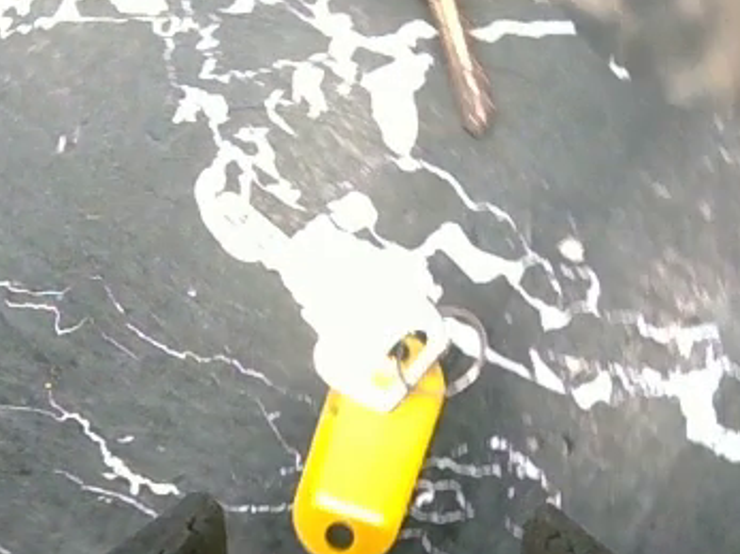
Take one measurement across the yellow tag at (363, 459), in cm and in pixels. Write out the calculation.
Actual span ≈ 2.2 cm
Edge pixels: (313, 443), (416, 476)
Span in the image = sqrt((416 - 313)^2 + (476 - 443)^2) = 108 px
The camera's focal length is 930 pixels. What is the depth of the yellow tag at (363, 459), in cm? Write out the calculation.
Distance from the camera = focal length * actual span / span in the image = 930 * 2.2 / 108 = 18.9 cm
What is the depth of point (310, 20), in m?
0.177
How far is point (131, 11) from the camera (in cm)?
17.9
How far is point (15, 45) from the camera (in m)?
0.180
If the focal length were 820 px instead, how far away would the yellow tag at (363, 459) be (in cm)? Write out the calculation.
Distance from the camera = focal length * actual span / span in the image = 820 * 2.2 / 108 = 16.7 cm
